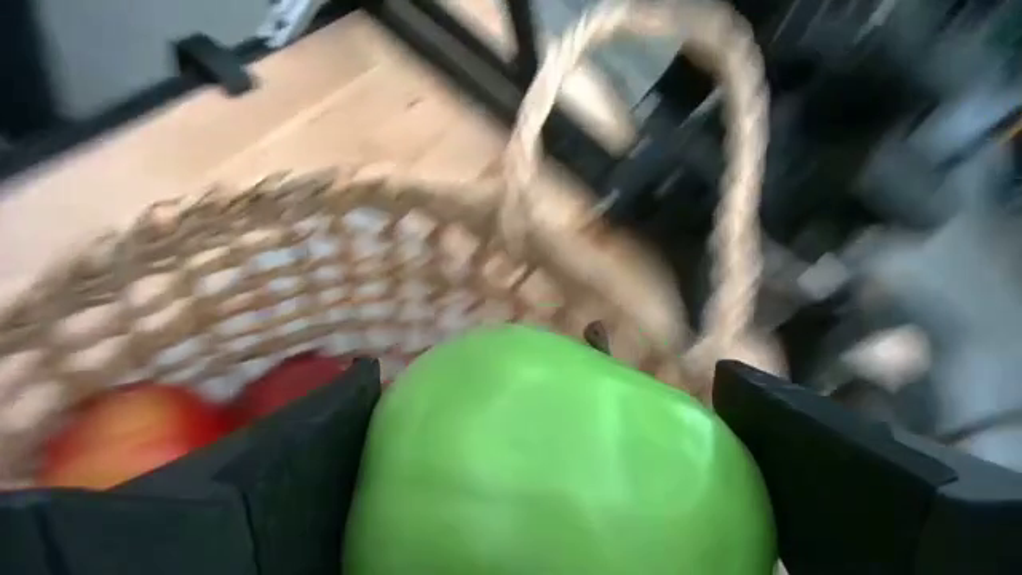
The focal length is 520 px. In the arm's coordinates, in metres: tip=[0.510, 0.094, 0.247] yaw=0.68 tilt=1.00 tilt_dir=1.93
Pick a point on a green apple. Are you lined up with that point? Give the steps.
Green apple: at (550, 463)
Where the gripper would land if lowered straight down: (557, 378)
Offset right in the picture ≈ -0.015 m
Offset up in the picture ≈ -0.024 m
Picture right, in the arm's axes = (cos(yaw), sin(yaw)) = (cos(0.68), sin(0.68)) = (0.778, 0.629)
Picture up, in the arm's axes = (-sin(yaw), cos(yaw)) = (-0.629, 0.778)
Move = offset right · picture right + offset up · picture up = -0.015 · (0.778, 0.629) + (-0.024) · (-0.629, 0.778) = (0.003, -0.028) m
New position = tip + move = (0.510, 0.094) + (0.003, -0.028) = (0.513, 0.066) m
Length of the move = √(0.003² + (-0.028)²) = 0.028 m
Lined up (within 0.02 m)? 0.028 ≥ 0.02, so no
